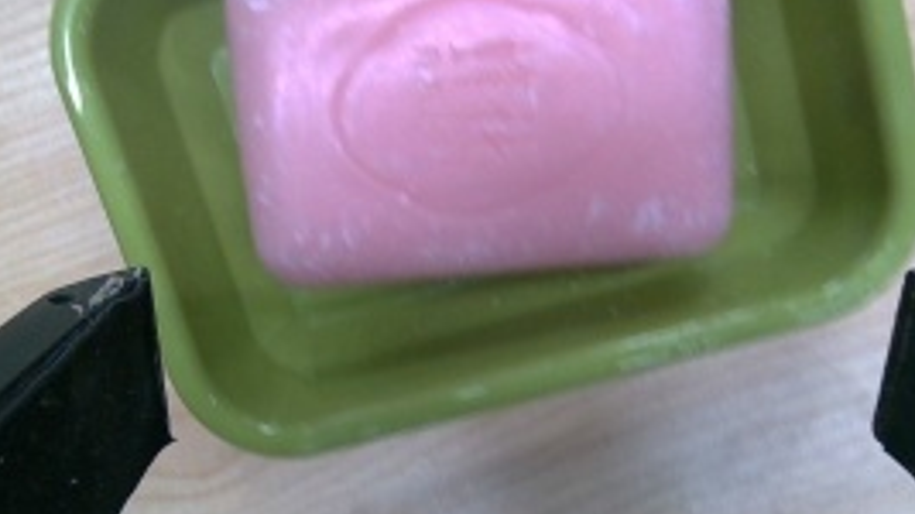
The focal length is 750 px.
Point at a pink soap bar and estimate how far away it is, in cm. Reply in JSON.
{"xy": [484, 121], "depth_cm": 10.8}
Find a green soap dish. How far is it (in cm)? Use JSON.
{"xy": [313, 371], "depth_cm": 14.1}
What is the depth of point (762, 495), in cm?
16.6
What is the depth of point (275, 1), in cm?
10.8
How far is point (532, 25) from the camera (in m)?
0.105
